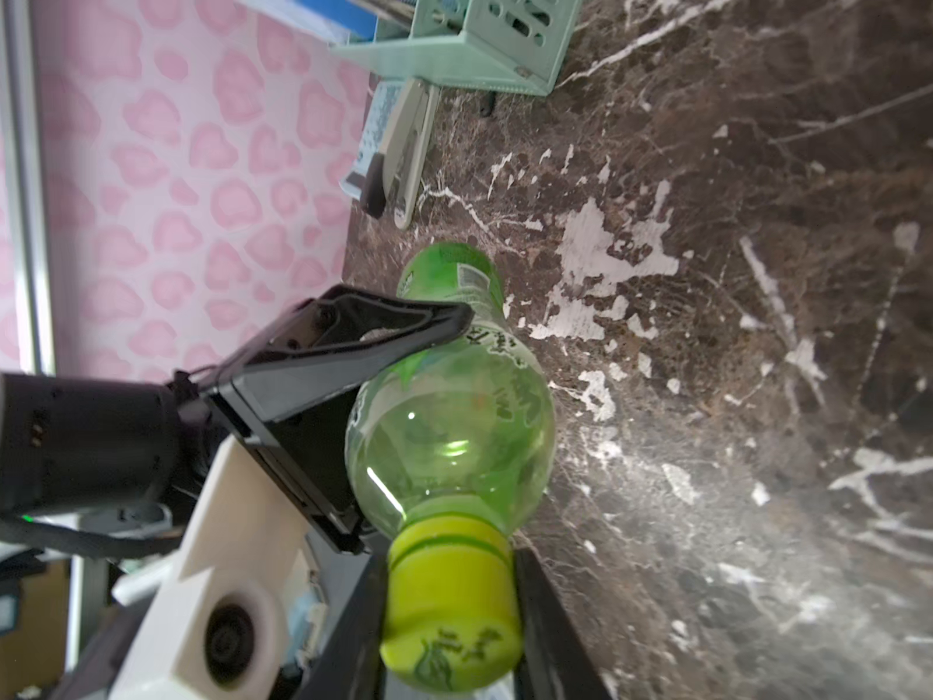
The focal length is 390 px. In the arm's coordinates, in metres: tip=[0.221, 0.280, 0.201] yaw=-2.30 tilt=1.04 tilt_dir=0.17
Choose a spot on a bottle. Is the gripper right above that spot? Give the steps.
Bottle: pixel (450, 424)
Going straight down, the gripper lands at: (741, 479)
Gap right in the image ≈ -0.008 m
Gap up in the image ≈ 0.033 m
Image right, in the arm's axes = (cos(yaw), sin(yaw)) = (cos(-2.30), sin(-2.30)) = (-0.666, -0.746)
Image up, in the arm's axes = (-sin(yaw), cos(yaw)) = (0.746, -0.666)
Move = gap right · image right + gap up · image up = -0.008 · (-0.666, -0.746) + 0.033 · (0.746, -0.666) = (0.030, -0.016) m
Goal = tip + move = (0.221, 0.280) + (0.030, -0.016) = (0.251, 0.264) m
Distance to move = √(0.030² + (-0.016)²) = 0.034 m
Lined up (within 0.02 m)? 0.034 ≥ 0.02, so no
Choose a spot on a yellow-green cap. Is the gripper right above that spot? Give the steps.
Yellow-green cap: pixel (450, 647)
Going straight down, the gripper lands at: (741, 479)
Gap right in the image ≈ 0.016 m (measured in the arm's xy plane; from this camera angle, the point appears left of the landing spot)
Gap up in the image ≈ -0.004 m
Image right, in the arm's axes = (cos(yaw), sin(yaw)) = (cos(-2.30), sin(-2.30)) = (-0.666, -0.746)
Image up, in the arm's axes = (-sin(yaw), cos(yaw)) = (0.746, -0.666)
Move = gap right · image right + gap up · image up = 0.016 · (-0.666, -0.746) + (-0.004) · (0.746, -0.666) = (-0.014, -0.009) m
Goal = tip + move = (0.221, 0.280) + (-0.014, -0.009) = (0.207, 0.271) m
Distance to move = √((-0.014)² + (-0.009)²) = 0.017 m
Lined up (within 0.02 m)? 0.017 < 0.02, so yes
